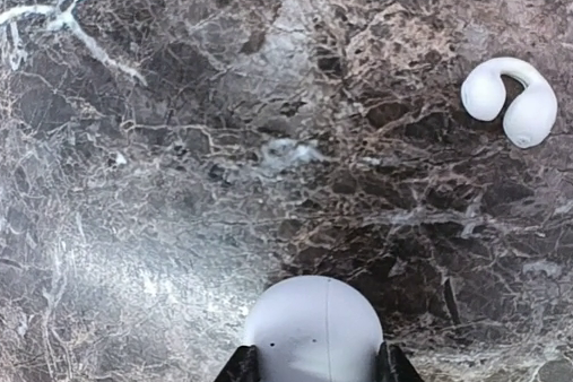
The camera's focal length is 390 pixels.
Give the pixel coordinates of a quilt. not in this picture
At which pixel can you see the curved white earbud, and how far away, in centimetres? (510, 101), 10 centimetres
